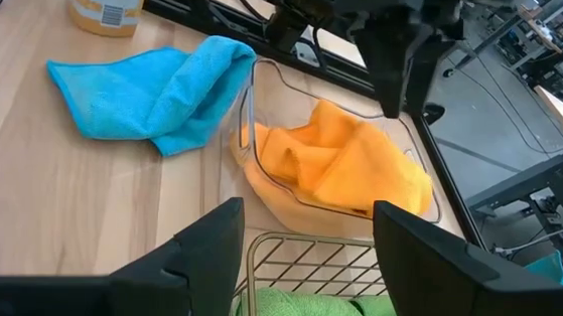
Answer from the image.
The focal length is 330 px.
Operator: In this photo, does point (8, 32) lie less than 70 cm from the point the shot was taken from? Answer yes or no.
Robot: yes
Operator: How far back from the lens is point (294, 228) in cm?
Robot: 37.6
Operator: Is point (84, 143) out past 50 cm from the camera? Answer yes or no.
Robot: no
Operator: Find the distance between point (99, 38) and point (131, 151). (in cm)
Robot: 16.0
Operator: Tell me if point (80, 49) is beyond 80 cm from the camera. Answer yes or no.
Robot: no
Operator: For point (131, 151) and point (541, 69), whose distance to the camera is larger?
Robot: point (541, 69)
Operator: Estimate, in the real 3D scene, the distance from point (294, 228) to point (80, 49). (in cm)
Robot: 31.7
